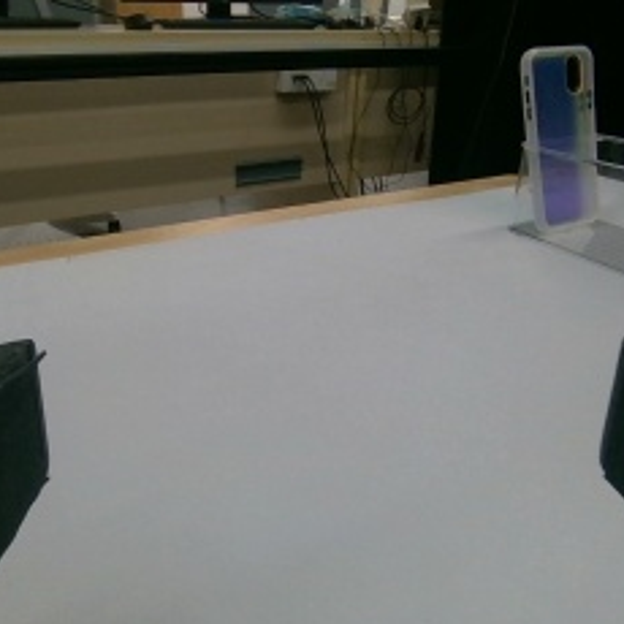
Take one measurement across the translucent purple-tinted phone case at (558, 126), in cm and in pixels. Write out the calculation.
Real size: about 14.8 cm
Opposite edges: (558, 47), (558, 229)
Size in pixels = 229 - 47 = 182 px
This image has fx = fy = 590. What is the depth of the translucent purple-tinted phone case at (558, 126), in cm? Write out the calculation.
Distance = focal length * real size / size in pixels = 590 * 14.8 / 182 = 48.0 cm
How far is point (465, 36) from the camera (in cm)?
142.3
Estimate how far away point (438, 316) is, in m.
0.364
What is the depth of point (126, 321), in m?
0.355
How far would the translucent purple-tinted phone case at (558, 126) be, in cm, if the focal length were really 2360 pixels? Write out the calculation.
Distance = focal length * real size / size in pixels = 2360 * 14.8 / 182 = 191.9 cm
